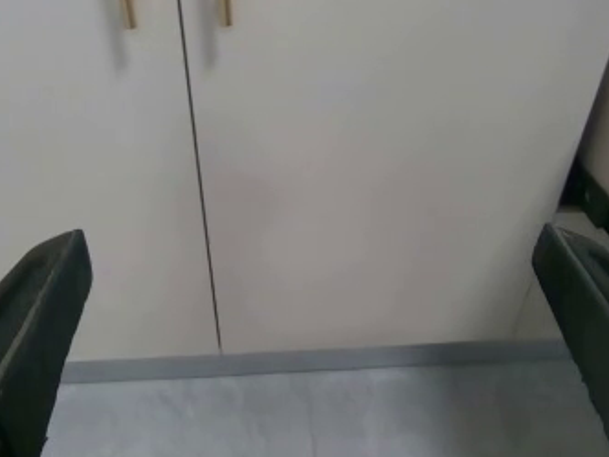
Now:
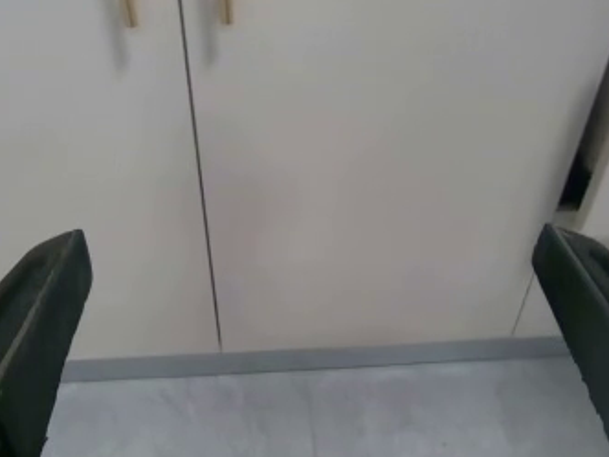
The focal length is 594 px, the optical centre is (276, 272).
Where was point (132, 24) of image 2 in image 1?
[132, 26]
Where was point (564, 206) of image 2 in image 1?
[564, 207]
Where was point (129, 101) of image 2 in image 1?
[128, 102]
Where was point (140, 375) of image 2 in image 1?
[140, 376]
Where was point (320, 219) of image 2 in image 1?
[319, 220]
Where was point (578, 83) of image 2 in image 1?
[578, 84]
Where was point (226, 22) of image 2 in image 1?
[225, 24]
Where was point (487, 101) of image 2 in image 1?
[486, 102]
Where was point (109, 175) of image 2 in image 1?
[108, 176]
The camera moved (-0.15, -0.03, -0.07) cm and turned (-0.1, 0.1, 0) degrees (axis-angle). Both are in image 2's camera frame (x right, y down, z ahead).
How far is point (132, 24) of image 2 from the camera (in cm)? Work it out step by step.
In image 1: (132, 26)
Lens distortion: small
Without the rotation = (132, 26) rotated by (0.1, -0.1, 0) degrees = (131, 25)
Parallax in x = 131 - 132 = -1 px, too small to triangulate
Estimated depth ≈ 51.2 cm
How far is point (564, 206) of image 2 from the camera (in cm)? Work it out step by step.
In image 1: (564, 207)
Lens distortion: small
Without the rotation = (564, 207) rotated by (0.1, -0.1, 0) degrees = (563, 206)
Parallax in x = 563 - 564 = -1 px, too small to triangulate
Estimated depth ≈ 70.5 cm
